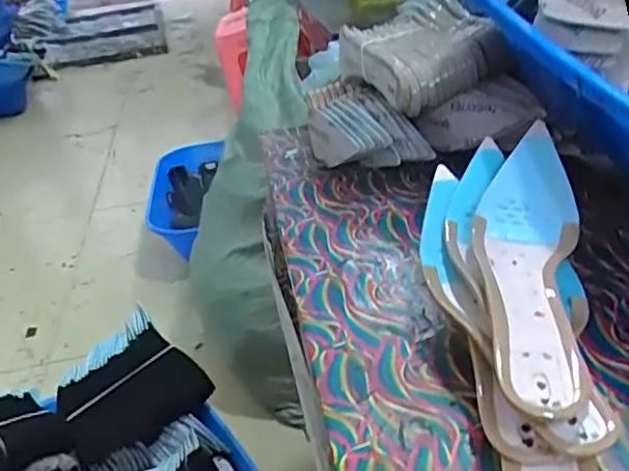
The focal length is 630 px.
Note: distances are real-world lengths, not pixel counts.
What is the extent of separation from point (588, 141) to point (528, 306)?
343 millimetres

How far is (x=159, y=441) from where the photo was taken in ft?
3.634

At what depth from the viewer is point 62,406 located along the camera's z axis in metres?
1.133

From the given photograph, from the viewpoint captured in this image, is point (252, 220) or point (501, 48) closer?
point (501, 48)

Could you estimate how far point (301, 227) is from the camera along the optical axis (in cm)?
66.7

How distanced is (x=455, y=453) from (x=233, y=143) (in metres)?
1.159

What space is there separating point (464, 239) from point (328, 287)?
5.12 inches

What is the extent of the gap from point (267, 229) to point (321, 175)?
0.368 ft

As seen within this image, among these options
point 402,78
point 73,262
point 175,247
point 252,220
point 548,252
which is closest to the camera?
point 548,252

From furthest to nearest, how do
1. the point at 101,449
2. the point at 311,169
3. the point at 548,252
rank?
the point at 101,449 → the point at 311,169 → the point at 548,252

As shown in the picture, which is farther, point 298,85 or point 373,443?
point 298,85

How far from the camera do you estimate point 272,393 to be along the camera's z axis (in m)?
1.329

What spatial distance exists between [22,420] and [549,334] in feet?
3.166

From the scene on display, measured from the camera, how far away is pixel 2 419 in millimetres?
1061

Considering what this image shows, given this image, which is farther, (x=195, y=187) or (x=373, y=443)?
(x=195, y=187)

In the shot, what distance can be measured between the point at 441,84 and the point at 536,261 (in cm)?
30.7

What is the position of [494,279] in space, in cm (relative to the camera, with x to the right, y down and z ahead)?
(12.8, 3.1, 44.7)

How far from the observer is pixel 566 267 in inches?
19.25

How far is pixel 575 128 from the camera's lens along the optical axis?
27.12 inches

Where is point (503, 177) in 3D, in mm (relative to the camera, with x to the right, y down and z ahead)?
(154, -47, 514)

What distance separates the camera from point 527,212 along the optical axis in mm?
504

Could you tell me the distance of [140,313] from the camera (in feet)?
4.176

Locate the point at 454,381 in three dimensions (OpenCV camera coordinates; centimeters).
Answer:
(10.0, 10.5, 45.4)
